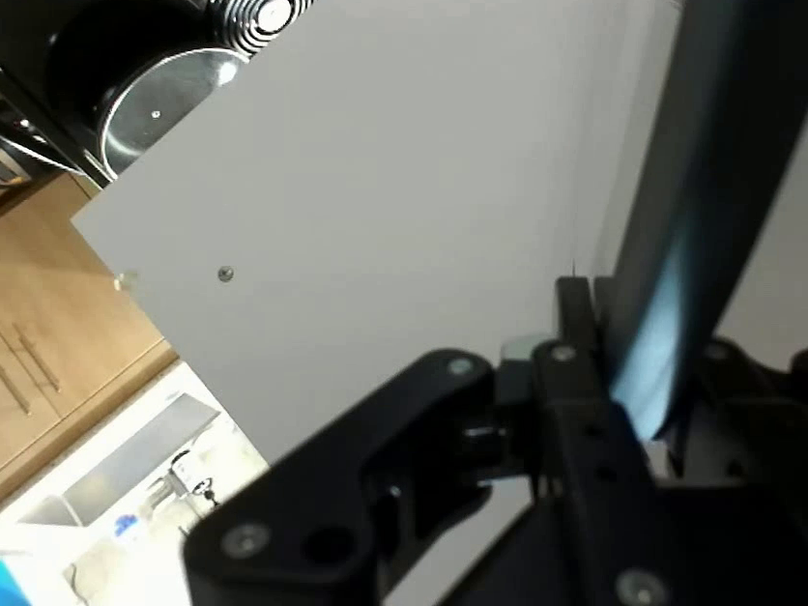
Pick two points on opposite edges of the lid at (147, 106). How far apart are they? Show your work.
Actual size ~ 21.5 cm
Edges: (99, 148), (217, 48)
Apparent size = sqrt((217 - 99)**2 + (148 - 48)**2) = 155 px
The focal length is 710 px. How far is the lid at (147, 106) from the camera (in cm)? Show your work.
Depth = focal length * actual size / apparent size = 710 * 21.5 / 155 = 98.5 cm
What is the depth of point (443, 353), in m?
0.12
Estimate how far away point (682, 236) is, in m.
0.10
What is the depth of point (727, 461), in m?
0.11
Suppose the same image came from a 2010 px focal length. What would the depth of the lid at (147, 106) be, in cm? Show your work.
Depth = focal length * actual size / apparent size = 2010 * 21.5 / 155 = 278.8 cm
